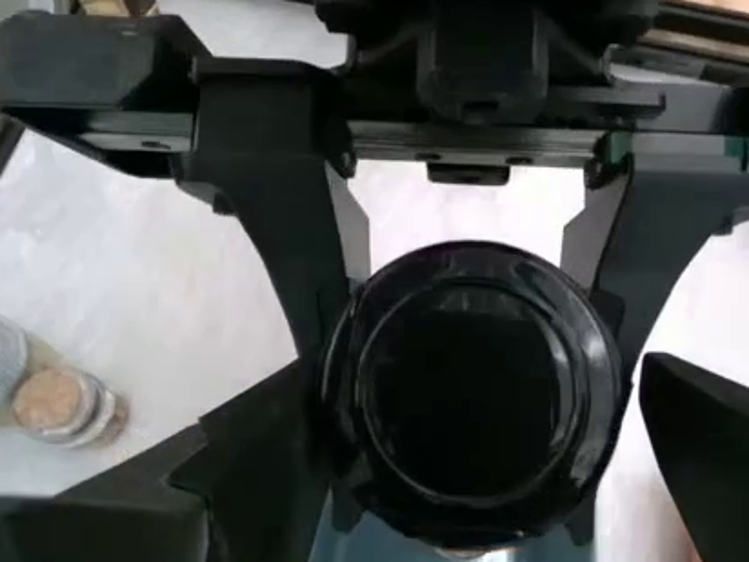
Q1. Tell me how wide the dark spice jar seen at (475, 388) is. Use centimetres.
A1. About 4.6 centimetres.

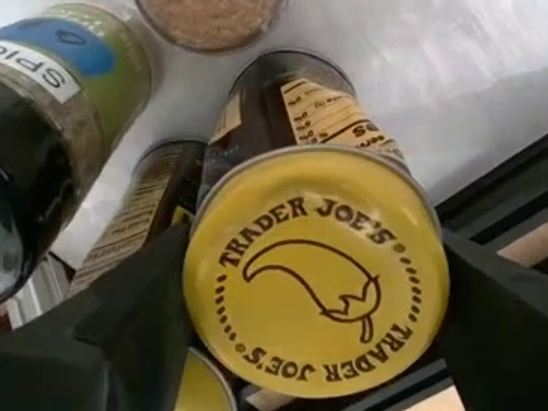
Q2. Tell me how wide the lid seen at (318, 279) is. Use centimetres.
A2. About 4.5 centimetres.

